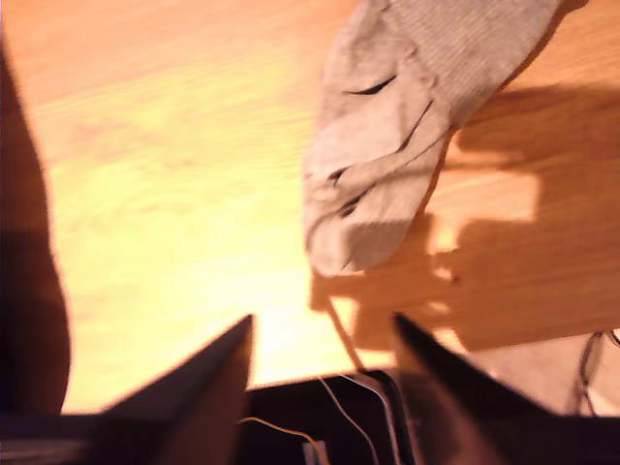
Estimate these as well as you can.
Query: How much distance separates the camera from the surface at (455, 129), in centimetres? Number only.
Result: 20.7
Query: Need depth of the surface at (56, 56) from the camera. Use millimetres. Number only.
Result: 252
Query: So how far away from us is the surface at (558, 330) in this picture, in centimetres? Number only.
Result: 19.5
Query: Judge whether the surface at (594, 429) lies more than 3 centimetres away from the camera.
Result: yes
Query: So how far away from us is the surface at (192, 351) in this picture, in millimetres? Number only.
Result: 226
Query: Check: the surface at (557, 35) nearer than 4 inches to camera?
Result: no
